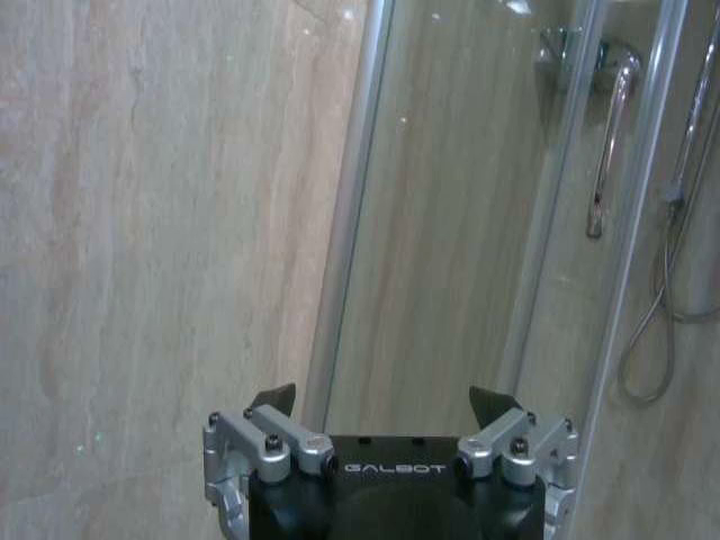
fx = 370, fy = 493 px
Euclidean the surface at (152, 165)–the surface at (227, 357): 0.263 m
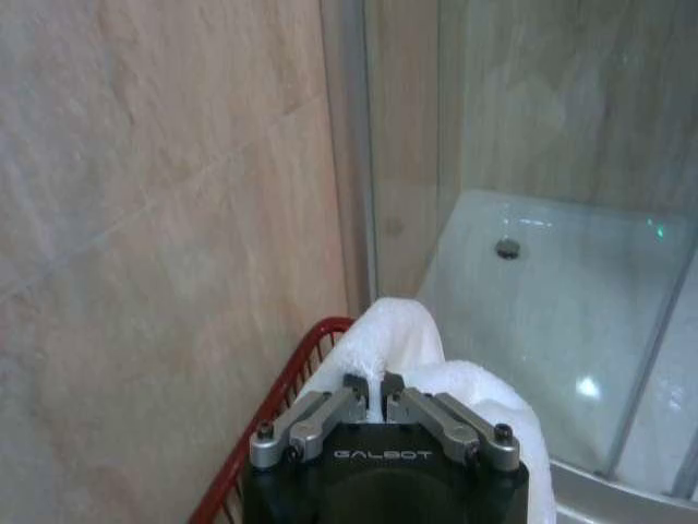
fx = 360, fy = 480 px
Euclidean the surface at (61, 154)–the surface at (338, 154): 0.310 m
